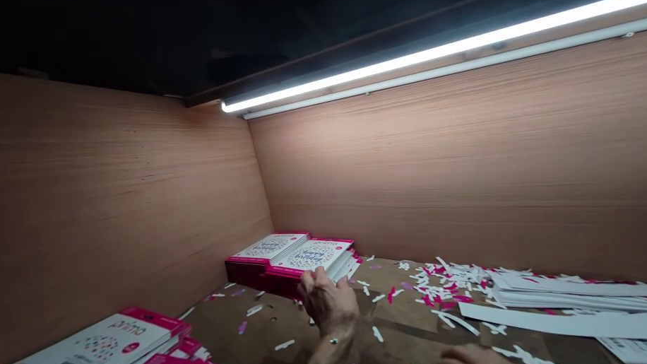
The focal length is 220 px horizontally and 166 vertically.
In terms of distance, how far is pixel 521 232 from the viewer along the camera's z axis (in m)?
0.426

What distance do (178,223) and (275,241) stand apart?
10.16 inches

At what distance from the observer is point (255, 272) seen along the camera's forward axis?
556mm

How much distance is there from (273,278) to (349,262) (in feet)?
0.655

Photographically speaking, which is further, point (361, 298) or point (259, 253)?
point (259, 253)

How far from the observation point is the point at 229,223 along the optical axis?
2.039 ft

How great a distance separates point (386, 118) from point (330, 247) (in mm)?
457

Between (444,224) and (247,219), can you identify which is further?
(247,219)

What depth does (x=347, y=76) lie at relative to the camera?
1.178ft

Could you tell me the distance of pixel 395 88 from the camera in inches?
18.33

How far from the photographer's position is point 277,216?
2.482 feet

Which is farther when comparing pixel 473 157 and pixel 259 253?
pixel 259 253

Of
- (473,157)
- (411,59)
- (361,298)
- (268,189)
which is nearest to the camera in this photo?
(411,59)

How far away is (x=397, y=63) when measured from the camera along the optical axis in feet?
1.034

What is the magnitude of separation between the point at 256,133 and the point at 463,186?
58.2 cm

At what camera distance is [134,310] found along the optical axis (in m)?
0.427

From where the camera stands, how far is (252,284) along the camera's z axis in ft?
1.876

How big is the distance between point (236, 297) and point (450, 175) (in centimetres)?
59.7

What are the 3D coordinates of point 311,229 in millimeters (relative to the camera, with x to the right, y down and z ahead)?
(-37, 192, 704)

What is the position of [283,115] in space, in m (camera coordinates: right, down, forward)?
(-0.112, -0.251, 0.609)

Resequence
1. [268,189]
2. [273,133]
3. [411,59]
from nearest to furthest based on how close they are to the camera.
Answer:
[411,59] → [273,133] → [268,189]

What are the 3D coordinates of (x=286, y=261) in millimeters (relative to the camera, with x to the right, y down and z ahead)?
(-91, 255, 568)

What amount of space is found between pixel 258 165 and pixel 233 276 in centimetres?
40.8
